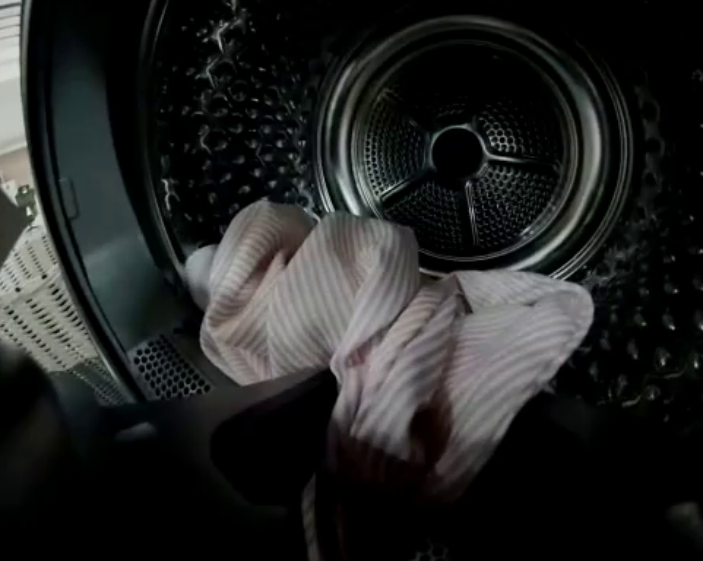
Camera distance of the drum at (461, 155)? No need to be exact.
Close to 0.29 meters.

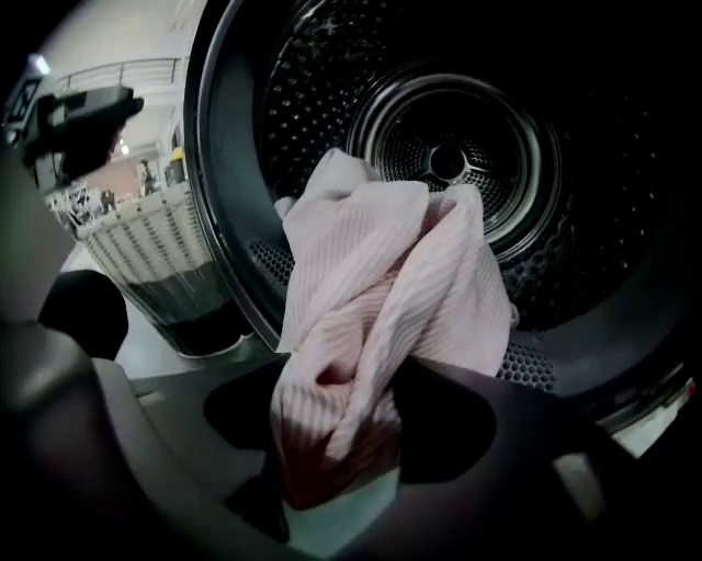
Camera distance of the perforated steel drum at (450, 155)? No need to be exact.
Close to 0.31 meters.

